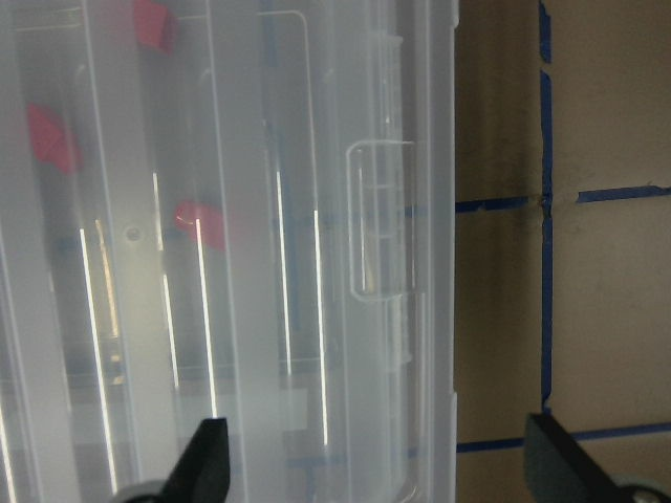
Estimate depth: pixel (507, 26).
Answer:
Somewhere near 41.7 cm.
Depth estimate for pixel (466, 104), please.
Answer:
Around 42.7 cm.
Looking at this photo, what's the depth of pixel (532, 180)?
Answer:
44.0 cm or so.
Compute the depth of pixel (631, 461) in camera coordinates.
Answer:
It's 49.3 cm away.
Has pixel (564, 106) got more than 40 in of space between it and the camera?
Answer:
no
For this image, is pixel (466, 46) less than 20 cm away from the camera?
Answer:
no
